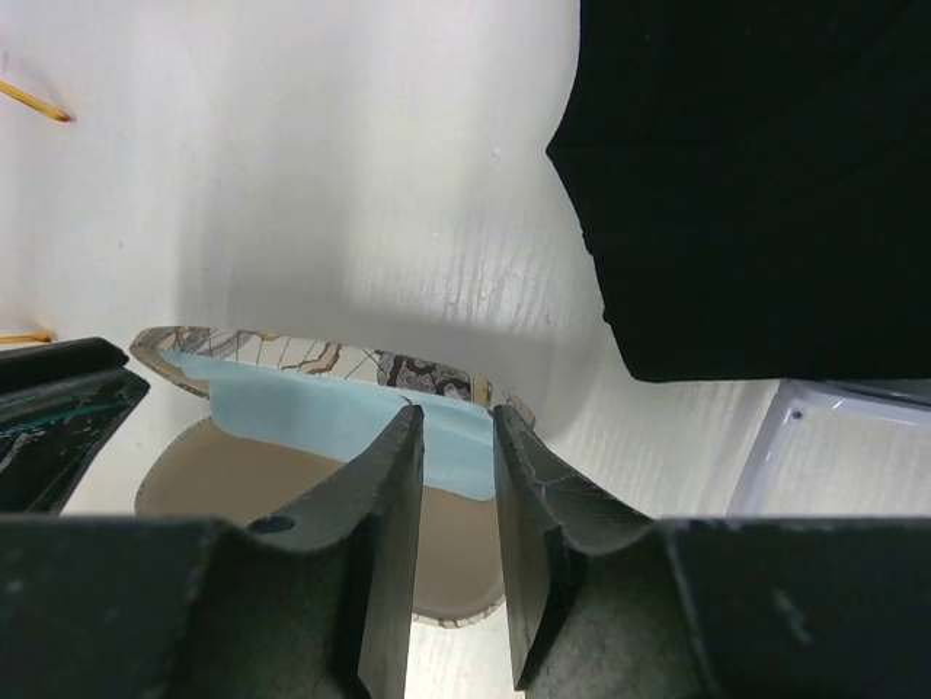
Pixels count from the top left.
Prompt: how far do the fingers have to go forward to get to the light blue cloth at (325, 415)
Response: I'd say 4.2 cm.

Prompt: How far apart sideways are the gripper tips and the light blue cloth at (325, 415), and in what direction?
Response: Best guess: 5.4 cm to the left.

